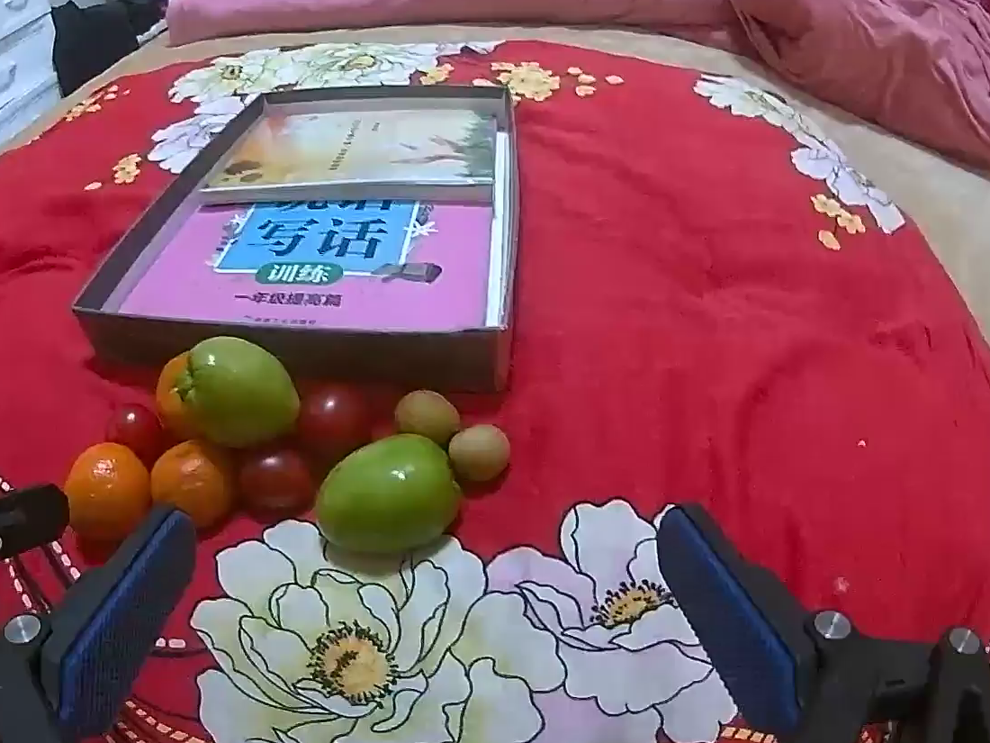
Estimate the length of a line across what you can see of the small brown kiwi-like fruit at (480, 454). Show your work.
Physical size ≈ 2.2 cm
Edge pixels: (472, 426), (488, 481)
Size in pixels = √((488 − 472)² + (481 − 426)²) = 57 px
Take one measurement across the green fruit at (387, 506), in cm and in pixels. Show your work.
Physical size ≈ 4.1 cm
Edge pixels: (365, 447), (405, 551)
Size in pixels = √((405 − 365)² + (551 − 447)²) = 111 px
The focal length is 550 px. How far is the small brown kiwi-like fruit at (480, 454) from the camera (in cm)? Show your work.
Depth = focal length × physical size / size in pixels = 550 × 2.2 / 57 = 21.2 cm
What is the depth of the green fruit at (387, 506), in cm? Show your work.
Depth = focal length × physical size / size in pixels = 550 × 4.1 / 111 = 20.3 cm
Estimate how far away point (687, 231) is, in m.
0.311
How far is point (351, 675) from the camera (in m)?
0.164
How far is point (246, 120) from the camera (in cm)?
42.9
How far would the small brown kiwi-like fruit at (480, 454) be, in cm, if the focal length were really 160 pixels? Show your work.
Depth = focal length × physical size / size in pixels = 160 × 2.2 / 57 = 6.2 cm
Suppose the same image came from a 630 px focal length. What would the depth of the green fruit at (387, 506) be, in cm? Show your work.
Depth = focal length × physical size / size in pixels = 630 × 4.1 / 111 = 23.3 cm
